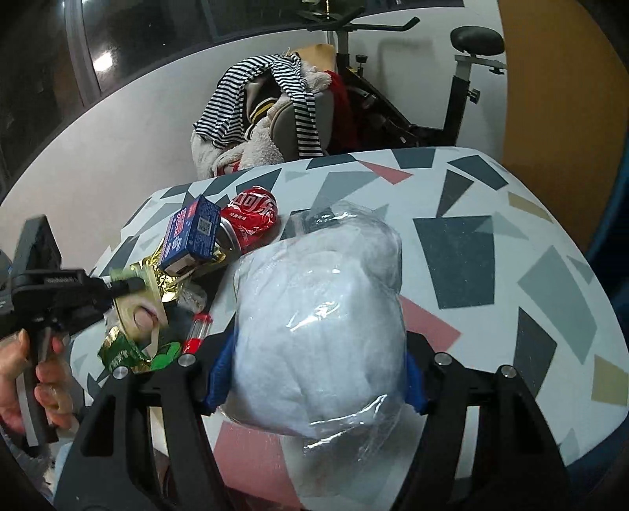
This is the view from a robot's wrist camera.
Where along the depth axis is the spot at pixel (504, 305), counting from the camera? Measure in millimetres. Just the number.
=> 179
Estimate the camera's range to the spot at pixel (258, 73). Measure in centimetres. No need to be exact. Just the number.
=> 66
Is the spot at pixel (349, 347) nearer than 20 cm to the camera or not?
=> Yes
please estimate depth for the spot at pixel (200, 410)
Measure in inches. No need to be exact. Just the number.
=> 2
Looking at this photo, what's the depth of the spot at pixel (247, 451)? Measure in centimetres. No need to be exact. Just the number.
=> 14
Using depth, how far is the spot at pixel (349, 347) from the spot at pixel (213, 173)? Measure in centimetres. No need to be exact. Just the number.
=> 97
